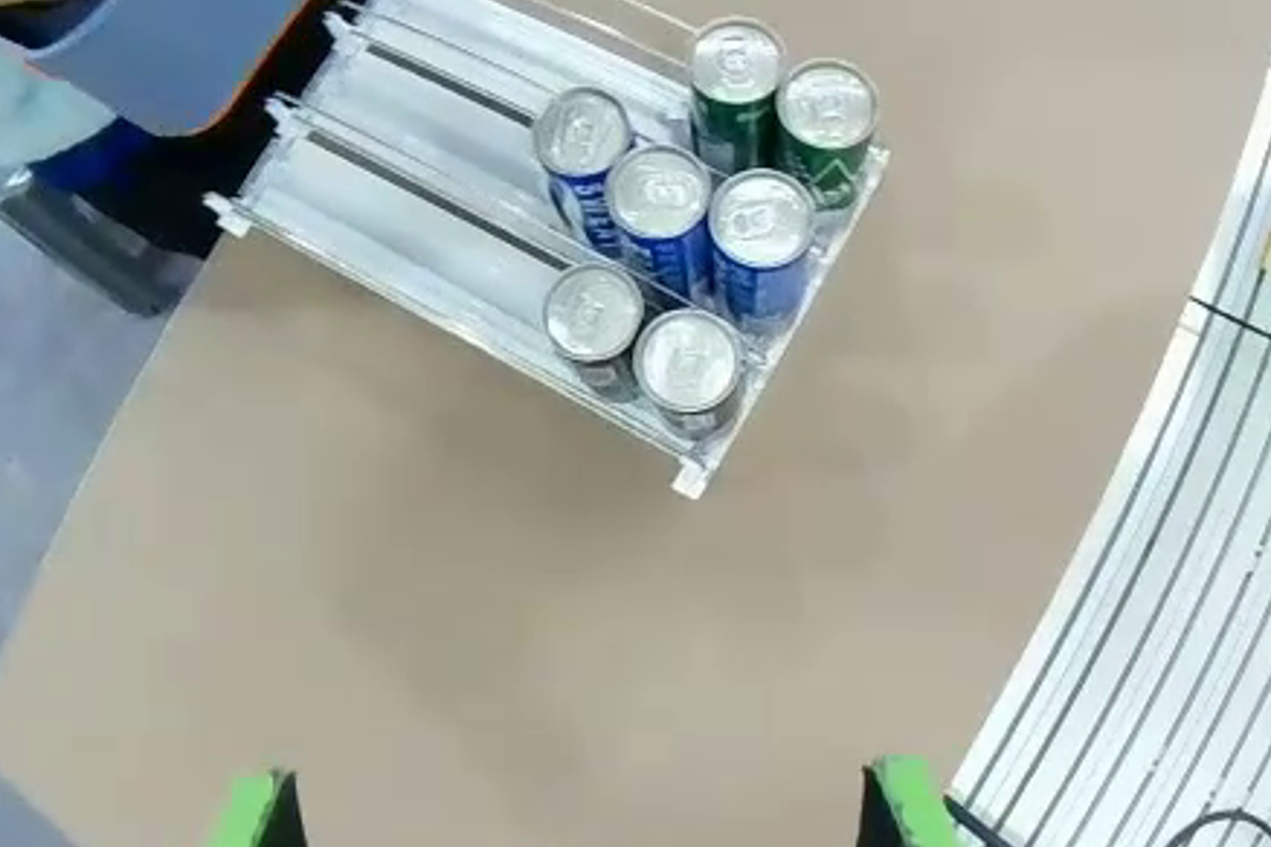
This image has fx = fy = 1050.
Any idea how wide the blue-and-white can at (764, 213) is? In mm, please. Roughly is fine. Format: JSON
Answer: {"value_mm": 47}
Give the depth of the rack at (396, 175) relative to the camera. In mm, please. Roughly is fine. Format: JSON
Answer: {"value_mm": 679}
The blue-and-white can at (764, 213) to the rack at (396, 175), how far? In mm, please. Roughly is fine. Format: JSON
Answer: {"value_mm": 290}
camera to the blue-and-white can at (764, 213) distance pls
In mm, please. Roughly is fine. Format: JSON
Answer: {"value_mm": 497}
